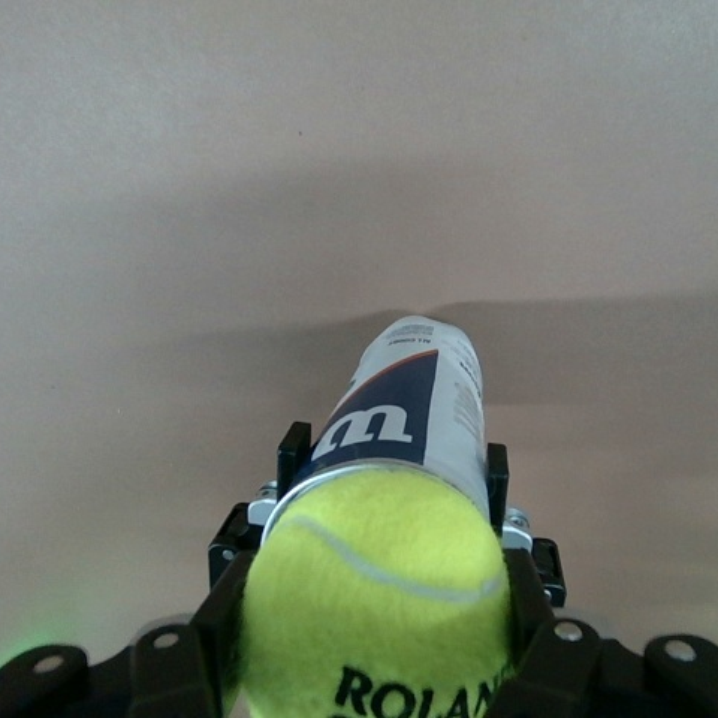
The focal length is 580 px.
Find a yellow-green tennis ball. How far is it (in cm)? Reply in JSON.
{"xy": [376, 612], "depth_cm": 11.1}
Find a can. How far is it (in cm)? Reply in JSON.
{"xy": [409, 412], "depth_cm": 17.8}
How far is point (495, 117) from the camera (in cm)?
33.1
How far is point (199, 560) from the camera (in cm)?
52.0
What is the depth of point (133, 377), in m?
0.445
